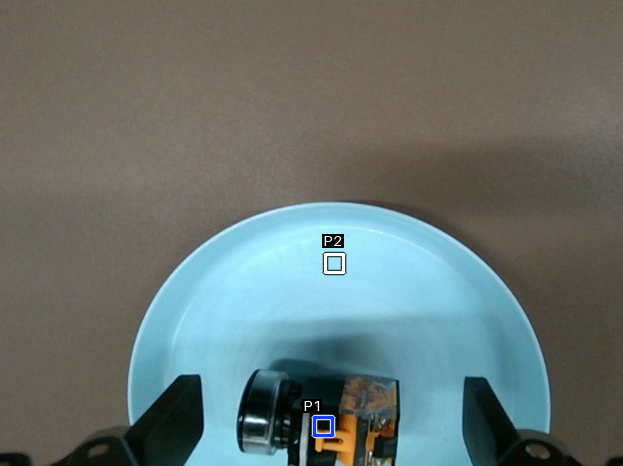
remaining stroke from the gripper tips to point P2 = 3.8cm
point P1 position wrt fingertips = 0.5cm left / 1.7cm down / 1.3cm forward
